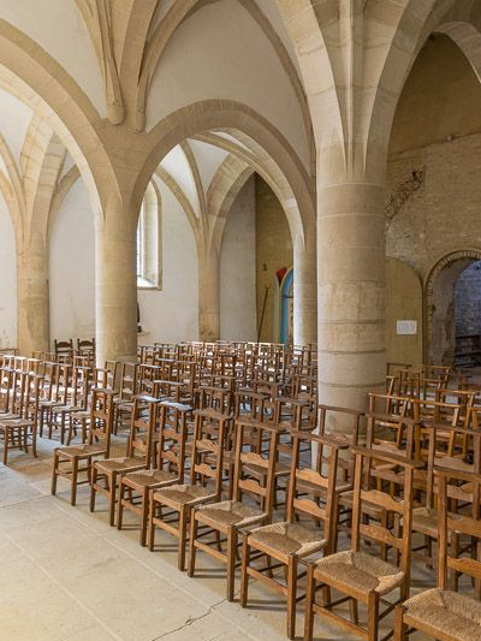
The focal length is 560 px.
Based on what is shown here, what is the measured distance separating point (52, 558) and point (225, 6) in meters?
9.53

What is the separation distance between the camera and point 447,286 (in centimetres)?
1349

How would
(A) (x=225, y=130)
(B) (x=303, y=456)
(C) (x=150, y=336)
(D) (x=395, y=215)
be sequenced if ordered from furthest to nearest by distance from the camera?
(C) (x=150, y=336)
(D) (x=395, y=215)
(A) (x=225, y=130)
(B) (x=303, y=456)

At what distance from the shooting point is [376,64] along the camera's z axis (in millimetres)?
5154

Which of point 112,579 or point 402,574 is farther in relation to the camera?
point 112,579

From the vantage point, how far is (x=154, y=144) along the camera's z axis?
9.03 meters

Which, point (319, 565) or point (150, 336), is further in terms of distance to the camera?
point (150, 336)

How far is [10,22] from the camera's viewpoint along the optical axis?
25.3ft

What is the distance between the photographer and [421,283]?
43.4 feet

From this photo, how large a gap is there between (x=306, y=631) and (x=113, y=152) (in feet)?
24.8

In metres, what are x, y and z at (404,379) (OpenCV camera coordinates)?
(1.92, 0.69, 6.51)

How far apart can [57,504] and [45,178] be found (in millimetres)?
9670

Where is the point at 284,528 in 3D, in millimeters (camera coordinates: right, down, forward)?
(236, 1110, 3010)

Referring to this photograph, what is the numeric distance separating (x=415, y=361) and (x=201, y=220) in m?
7.25

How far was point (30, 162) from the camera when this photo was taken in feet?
40.8

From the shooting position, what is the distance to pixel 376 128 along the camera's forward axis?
523cm

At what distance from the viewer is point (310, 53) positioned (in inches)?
206

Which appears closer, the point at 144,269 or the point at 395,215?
the point at 395,215

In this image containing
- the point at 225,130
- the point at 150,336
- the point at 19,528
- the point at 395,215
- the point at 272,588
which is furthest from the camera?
the point at 150,336

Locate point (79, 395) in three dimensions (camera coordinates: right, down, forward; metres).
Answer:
(-2.30, 1.07, 8.17)

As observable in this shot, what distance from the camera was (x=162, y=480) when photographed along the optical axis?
3955mm

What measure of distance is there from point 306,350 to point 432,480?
23.3ft

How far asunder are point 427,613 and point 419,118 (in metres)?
13.4
